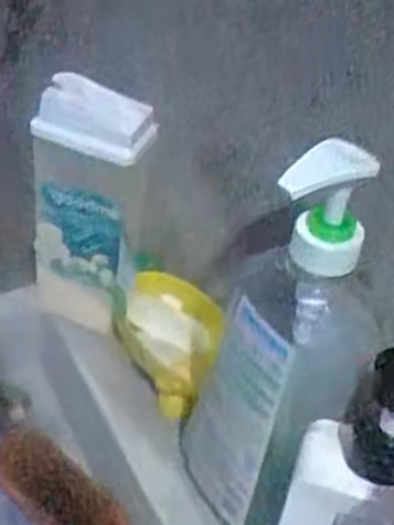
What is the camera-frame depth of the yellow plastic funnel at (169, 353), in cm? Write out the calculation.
Opposite edges: (207, 294), (161, 411)
Real size across the line of sight ≈ 10.0 cm
Size in the image = √((207 − 161)² + (411 − 294)²) = 126 px
Focal length ≈ 870 px
Distance = focal length × real size ÷ size in the image = 870 × 10.0 ÷ 126 = 69.0 cm
